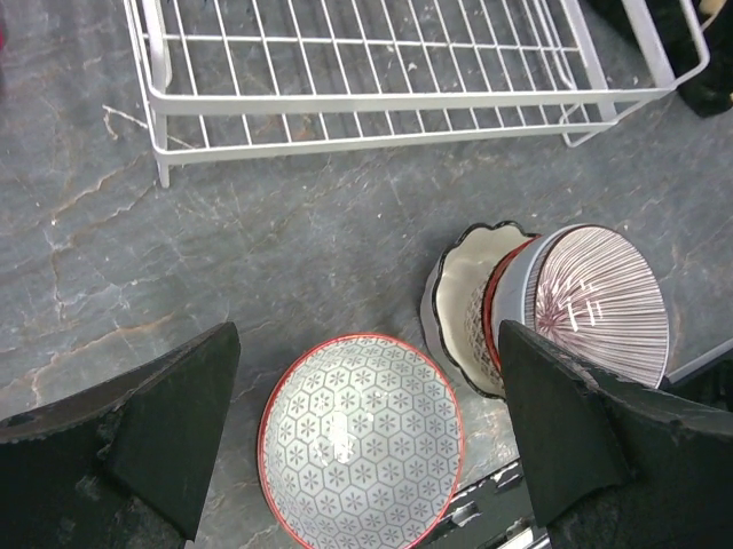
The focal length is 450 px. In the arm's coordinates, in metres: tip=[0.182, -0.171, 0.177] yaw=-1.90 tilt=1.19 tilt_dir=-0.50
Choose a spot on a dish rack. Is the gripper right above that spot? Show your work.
Dish rack: pixel (245, 79)
Going straight down, the gripper lands at: (299, 356)
Offset right in the picture ≈ -0.034 m
Offset up in the picture ≈ 0.215 m
Picture right, in the arm's axes = (cos(yaw), sin(yaw)) = (cos(-1.90), sin(-1.90)) = (-0.323, -0.946)
Picture up, in the arm's axes = (-sin(yaw), cos(yaw)) = (0.946, -0.323)
Move = offset right * picture right + offset up * picture up = -0.034 * (-0.323, -0.946) + 0.215 * (0.946, -0.323) = (0.214, -0.037) m
New position = tip + move = (0.182, -0.171) + (0.214, -0.037) = (0.396, -0.208) m
Distance to move = sqrt(0.214^2 + (-0.037)^2) = 0.217 m
Lined up (within 0.02 m)? 0.217 >= 0.02, so no
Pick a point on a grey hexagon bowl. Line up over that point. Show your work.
Grey hexagon bowl: pixel (360, 452)
Going straight down, the gripper lands at: (299, 356)
Offset right in the picture ≈ 0.049 m
Offset up in the picture ≈ -0.053 m
Picture right, in the arm's axes = (cos(yaw), sin(yaw)) = (cos(-1.90), sin(-1.90)) = (-0.323, -0.946)
Picture up, in the arm's axes = (-sin(yaw), cos(yaw)) = (0.946, -0.323)
Move = offset right * picture right + offset up * picture up = 0.049 * (-0.323, -0.946) + (-0.053) * (0.946, -0.323) = (-0.066, -0.029) m
New position = tip + move = (0.182, -0.171) + (-0.066, -0.029) = (0.116, -0.200) m
Distance to move = sqrt((-0.066)^2 + (-0.029)^2) = 0.072 m
Lined up before the move (within 0.02 m)? 0.072 >= 0.02, so no
